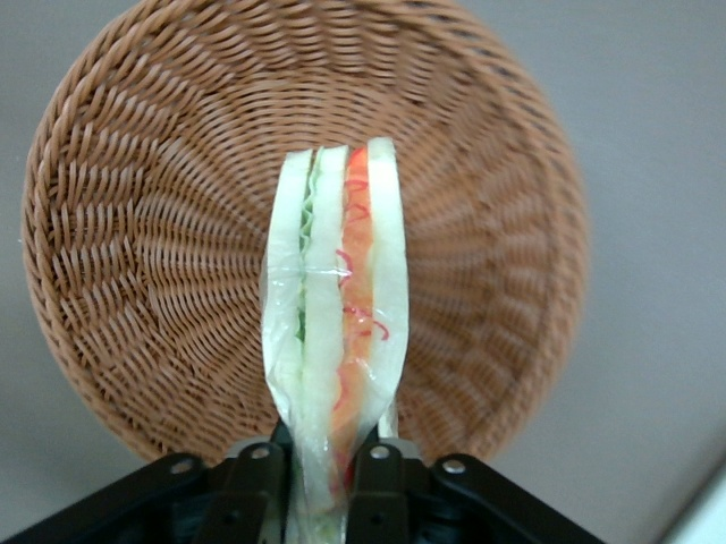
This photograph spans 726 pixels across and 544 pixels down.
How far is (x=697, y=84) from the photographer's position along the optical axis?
24.7 cm

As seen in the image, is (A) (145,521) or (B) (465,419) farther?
(B) (465,419)

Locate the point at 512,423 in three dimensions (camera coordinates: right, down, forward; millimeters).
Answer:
(78, 77, 233)

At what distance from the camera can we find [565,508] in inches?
12.27

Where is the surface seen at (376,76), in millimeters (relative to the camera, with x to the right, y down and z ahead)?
(5, -109, 237)

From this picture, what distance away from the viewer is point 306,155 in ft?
0.575

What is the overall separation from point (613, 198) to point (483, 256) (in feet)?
0.284

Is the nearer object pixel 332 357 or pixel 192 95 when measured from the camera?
pixel 332 357

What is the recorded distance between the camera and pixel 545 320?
0.225 meters

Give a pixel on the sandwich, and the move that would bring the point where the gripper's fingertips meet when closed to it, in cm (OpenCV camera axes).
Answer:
(336, 340), offset (0.3, -3.3, -2.7)

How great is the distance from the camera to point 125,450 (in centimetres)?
32.0

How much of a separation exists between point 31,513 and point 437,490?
0.380 metres

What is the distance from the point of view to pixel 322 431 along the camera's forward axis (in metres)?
0.126

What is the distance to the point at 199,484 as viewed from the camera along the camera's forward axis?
108 mm

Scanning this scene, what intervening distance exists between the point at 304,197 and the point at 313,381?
6.9 centimetres

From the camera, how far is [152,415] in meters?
0.264

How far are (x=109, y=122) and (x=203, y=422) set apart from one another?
0.182 meters

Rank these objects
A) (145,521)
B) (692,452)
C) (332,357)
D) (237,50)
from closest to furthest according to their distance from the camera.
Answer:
(145,521) < (332,357) < (237,50) < (692,452)

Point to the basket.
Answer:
(136,226)
